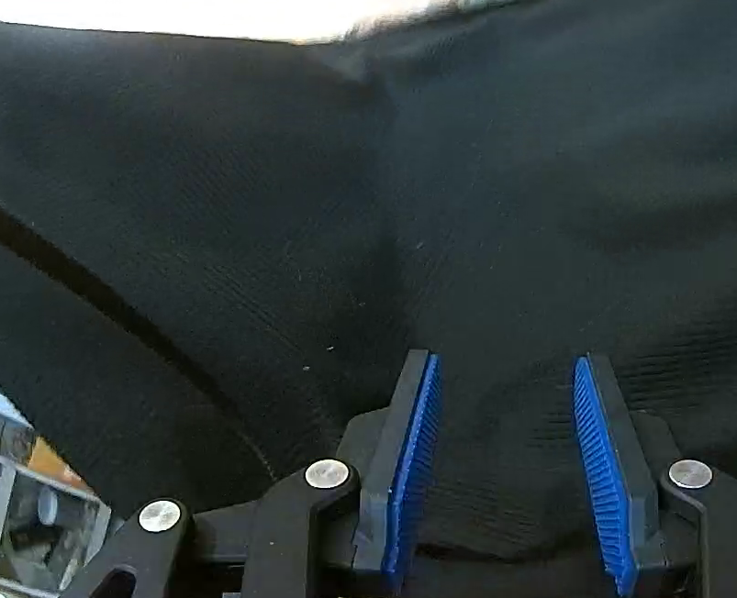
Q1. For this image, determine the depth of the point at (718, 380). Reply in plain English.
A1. 14.8 centimeters, roughly.

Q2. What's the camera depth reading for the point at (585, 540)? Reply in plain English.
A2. Looks like 15.6 centimeters.

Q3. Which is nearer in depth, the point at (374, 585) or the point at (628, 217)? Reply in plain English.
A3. That's the point at (374, 585).

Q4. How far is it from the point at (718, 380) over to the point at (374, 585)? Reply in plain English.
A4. ~12.7 centimeters

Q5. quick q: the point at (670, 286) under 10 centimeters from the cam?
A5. no

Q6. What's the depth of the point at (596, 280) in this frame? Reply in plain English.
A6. The depth is 18.8 centimeters.

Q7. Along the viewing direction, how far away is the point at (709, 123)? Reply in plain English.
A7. Approximately 17.6 centimeters.

